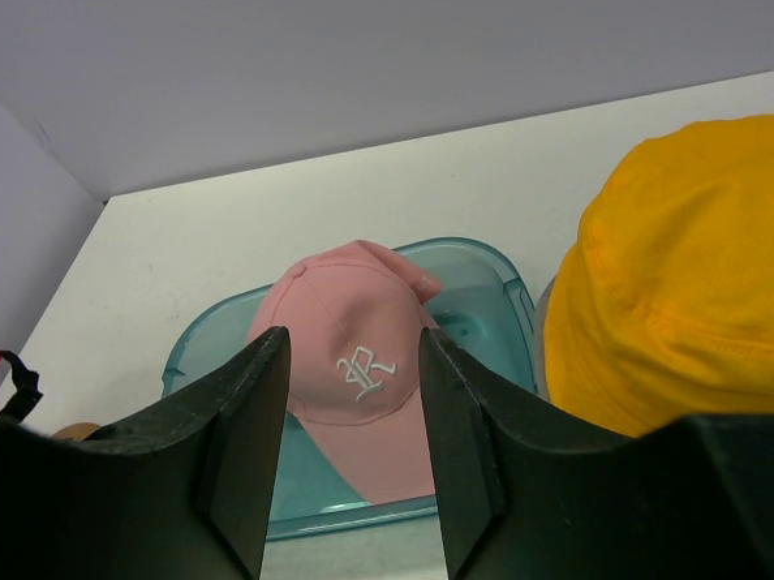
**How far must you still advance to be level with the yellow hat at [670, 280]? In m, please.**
0.064 meters

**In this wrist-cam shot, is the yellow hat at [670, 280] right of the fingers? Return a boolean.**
true

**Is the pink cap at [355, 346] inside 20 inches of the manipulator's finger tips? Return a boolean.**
true

